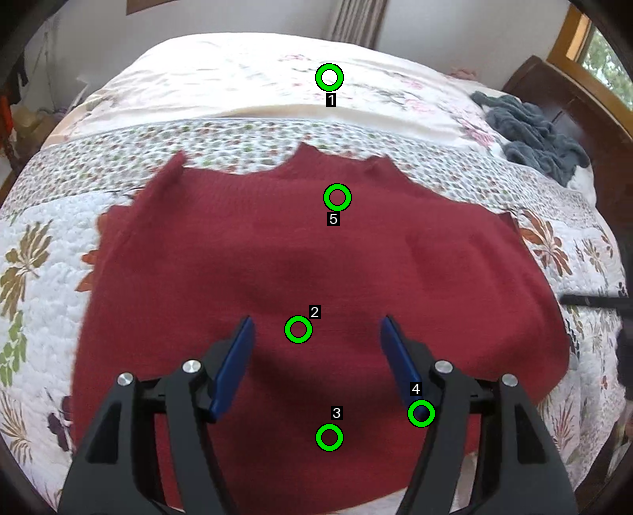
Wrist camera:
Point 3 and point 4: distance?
7.7 cm
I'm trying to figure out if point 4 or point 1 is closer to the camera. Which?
point 4
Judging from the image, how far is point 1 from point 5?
48.1 cm
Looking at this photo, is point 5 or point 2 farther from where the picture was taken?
point 5
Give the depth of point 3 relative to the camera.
11.1 cm
